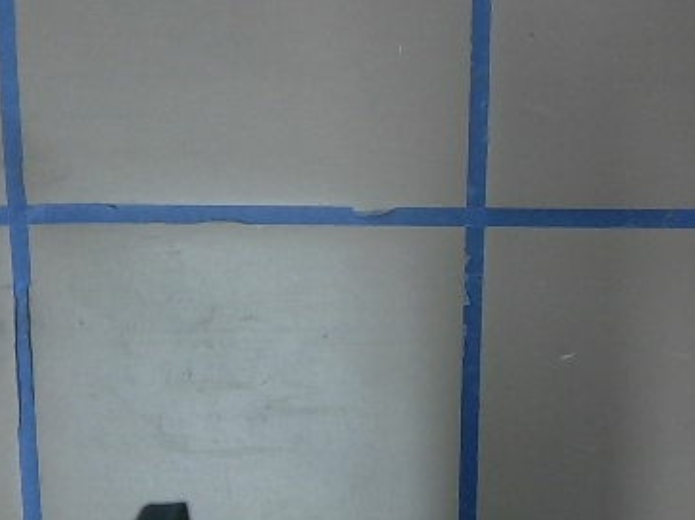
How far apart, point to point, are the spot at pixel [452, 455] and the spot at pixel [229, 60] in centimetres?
23.9
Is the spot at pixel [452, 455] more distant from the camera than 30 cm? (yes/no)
yes
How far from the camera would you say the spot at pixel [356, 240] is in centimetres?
47.3
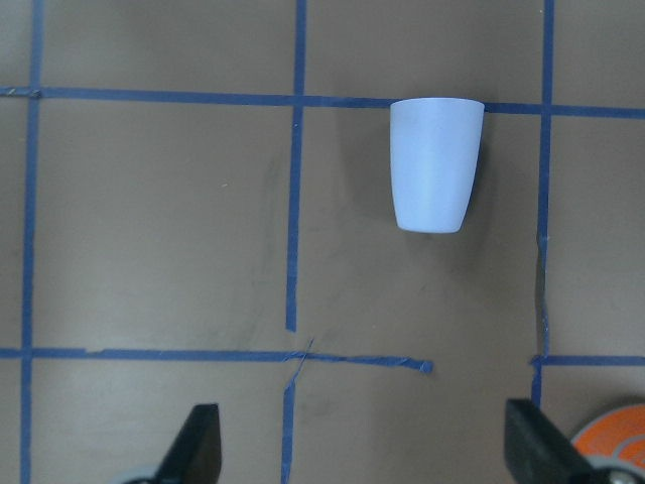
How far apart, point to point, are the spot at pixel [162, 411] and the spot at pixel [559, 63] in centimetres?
50.1
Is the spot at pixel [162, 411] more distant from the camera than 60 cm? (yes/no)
no
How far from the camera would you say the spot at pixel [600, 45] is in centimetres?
44.4
